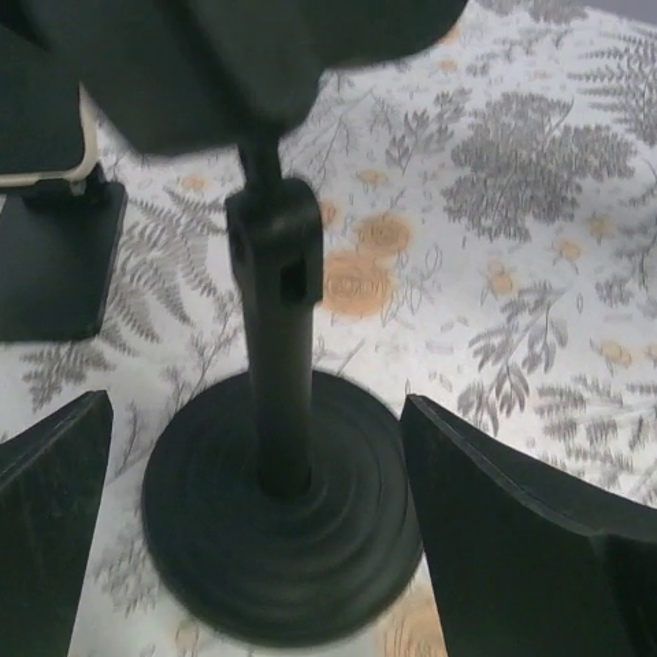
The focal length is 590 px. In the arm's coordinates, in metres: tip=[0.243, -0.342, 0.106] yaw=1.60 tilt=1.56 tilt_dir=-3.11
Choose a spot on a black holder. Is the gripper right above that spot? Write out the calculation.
Black holder: at (284, 541)
Spot straight below the gripper: (265, 535)
Offset right in the picture ≈ 0.006 m
Offset up in the picture ≈ -0.002 m
Picture right, in the arm's axes = (cos(yaw), sin(yaw)) = (cos(1.60), sin(1.60)) = (-0.029, 1.000)
Picture up, in the arm's axes = (-sin(yaw), cos(yaw)) = (-1.000, -0.029)
Move = offset right × picture right + offset up × picture up = 0.006 × (-0.029, 1.000) + (-0.002) × (-1.000, -0.029) = (0.002, 0.006) m
Target = tip + move = (0.243, -0.342) + (0.002, 0.006) = (0.245, -0.336) m
Length of the move = √(0.002² + 0.006²) = 0.006 m
Lined up (within 0.02 m)? 0.006 < 0.02, so yes
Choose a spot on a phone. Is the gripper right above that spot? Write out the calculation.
Phone: at (6, 115)
Spot straight below the gripper: (265, 535)
Offset right in the picture ≈ -0.111 m
Offset up in the picture ≈ 0.150 m
Picture right, in the arm's axes = (cos(yaw), sin(yaw)) = (cos(1.60), sin(1.60)) = (-0.029, 1.000)
Picture up, in the arm's axes = (-sin(yaw), cos(yaw)) = (-1.000, -0.029)
Move = offset right × picture right + offset up × picture up = -0.111 × (-0.029, 1.000) + 0.150 × (-1.000, -0.029) = (-0.147, -0.115) m
Target = tip + move = (0.243, -0.342) + (-0.147, -0.115) = (0.096, -0.457) m
Length of the move = √((-0.147)² + (-0.115)²) = 0.187 m
Lined up (within 0.02 m)? 0.187 ≥ 0.02, so no
